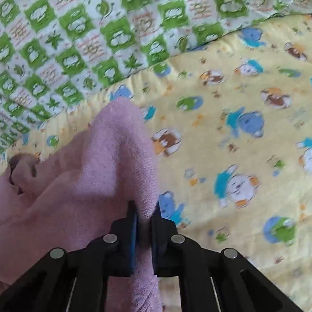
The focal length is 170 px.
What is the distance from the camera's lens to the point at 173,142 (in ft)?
0.519

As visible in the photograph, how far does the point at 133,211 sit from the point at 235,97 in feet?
0.454

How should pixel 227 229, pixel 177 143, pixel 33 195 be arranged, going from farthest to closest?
1. pixel 33 195
2. pixel 177 143
3. pixel 227 229

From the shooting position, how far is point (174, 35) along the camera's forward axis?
18.4 cm

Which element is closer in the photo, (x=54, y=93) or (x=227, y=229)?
(x=227, y=229)

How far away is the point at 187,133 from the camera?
6.11 inches

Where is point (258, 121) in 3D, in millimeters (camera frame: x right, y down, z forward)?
(89, -30, 129)

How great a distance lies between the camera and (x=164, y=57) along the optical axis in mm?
207

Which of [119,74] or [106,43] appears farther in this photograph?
[119,74]

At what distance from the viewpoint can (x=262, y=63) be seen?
0.494ft

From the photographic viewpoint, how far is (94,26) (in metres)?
0.163

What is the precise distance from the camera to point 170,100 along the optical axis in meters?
0.186

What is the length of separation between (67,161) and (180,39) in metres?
0.213

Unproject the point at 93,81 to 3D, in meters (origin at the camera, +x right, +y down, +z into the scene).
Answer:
(-0.094, -0.115, 0.235)

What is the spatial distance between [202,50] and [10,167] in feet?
1.183

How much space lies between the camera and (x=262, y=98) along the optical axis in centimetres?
13.6

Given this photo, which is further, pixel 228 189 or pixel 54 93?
pixel 54 93

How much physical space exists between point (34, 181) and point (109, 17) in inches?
9.43

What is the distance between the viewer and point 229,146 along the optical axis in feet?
0.437

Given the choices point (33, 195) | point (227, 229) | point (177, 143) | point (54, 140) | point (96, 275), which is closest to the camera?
point (96, 275)

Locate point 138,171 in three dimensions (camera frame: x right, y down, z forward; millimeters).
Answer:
(-11, 10, 113)

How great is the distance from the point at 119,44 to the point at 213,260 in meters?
0.244

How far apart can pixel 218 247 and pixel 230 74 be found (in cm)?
17.3
